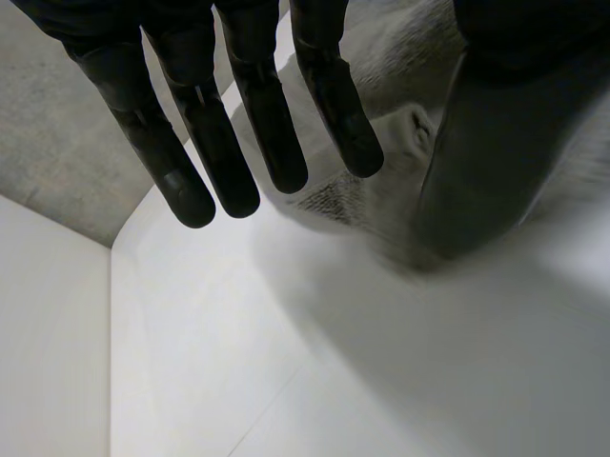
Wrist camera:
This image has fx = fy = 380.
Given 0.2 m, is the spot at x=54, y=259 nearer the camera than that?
No
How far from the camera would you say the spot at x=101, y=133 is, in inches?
23.2 in
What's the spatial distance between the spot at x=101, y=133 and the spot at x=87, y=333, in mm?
328 mm
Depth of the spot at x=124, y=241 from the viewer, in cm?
60.2 cm
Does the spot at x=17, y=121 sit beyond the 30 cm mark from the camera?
Yes
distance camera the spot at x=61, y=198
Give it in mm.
602 mm
